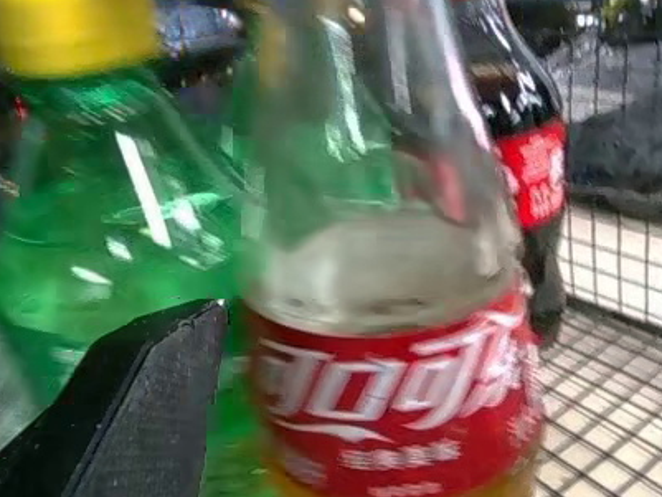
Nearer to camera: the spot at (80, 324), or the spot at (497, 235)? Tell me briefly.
the spot at (497, 235)

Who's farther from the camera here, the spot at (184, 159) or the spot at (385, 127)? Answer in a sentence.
The spot at (184, 159) is deeper.

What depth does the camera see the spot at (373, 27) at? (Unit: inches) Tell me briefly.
4.0 inches from the camera.

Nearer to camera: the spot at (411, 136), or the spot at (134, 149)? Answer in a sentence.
Pretty sure it's the spot at (411, 136).

